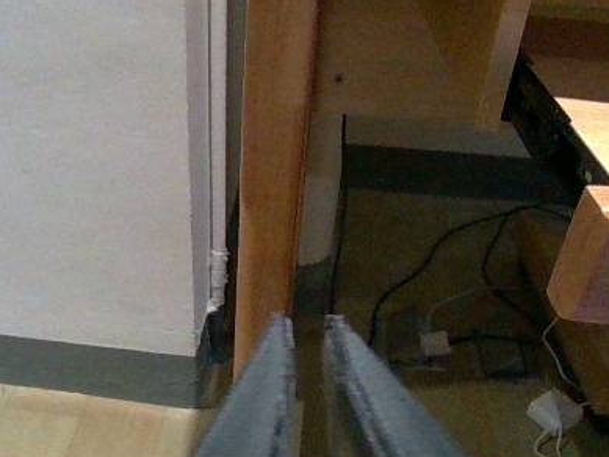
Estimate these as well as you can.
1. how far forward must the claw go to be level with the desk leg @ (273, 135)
Still 0.266 m.
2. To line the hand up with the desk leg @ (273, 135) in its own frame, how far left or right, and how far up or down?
Move 0.006 m right and 0.081 m down.
